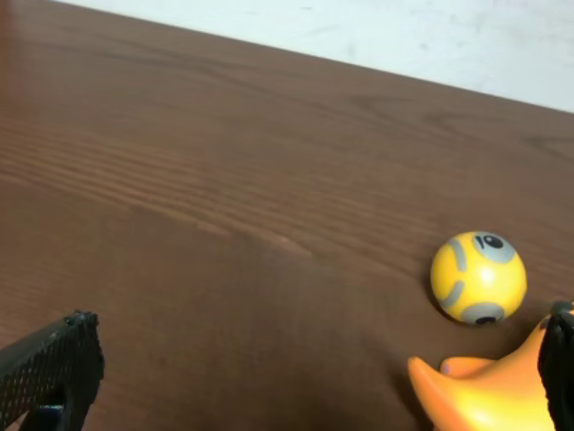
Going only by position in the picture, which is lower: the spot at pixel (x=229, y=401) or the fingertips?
the spot at pixel (x=229, y=401)

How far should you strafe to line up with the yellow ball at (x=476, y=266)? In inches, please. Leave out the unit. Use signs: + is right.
+3.8

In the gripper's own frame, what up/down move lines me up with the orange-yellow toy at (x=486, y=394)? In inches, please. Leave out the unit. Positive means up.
-4.1

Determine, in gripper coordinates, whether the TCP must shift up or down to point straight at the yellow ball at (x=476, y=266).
down

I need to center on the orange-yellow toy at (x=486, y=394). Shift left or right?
right

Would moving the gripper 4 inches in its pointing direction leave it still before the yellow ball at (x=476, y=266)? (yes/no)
yes

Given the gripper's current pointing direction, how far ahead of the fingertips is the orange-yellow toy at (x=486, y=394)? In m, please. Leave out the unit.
0.069

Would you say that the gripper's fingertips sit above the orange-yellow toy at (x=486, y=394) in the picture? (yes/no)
yes

